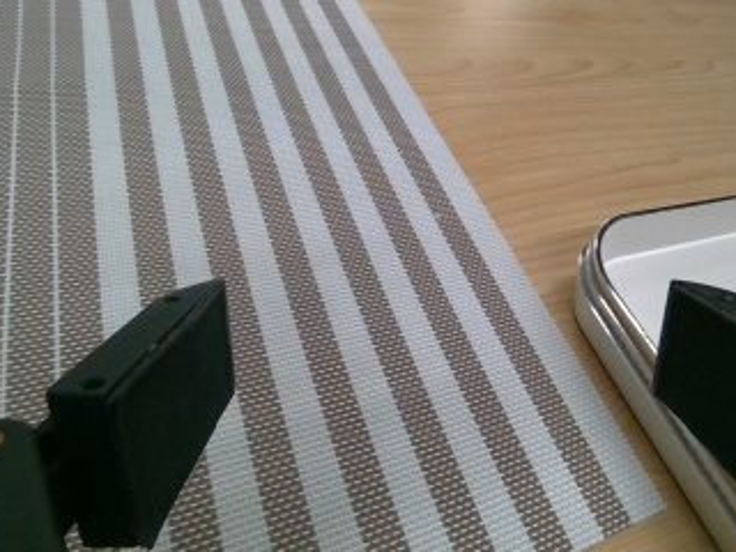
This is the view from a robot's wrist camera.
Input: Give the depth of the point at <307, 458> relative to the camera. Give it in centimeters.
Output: 14 cm
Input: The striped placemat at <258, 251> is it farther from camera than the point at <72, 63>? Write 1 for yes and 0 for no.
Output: 0
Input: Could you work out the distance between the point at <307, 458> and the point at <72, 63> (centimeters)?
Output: 20 cm
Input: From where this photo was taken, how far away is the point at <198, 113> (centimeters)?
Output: 22 cm
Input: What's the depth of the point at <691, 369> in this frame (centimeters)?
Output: 8 cm
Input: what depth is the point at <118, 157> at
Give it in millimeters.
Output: 198 mm
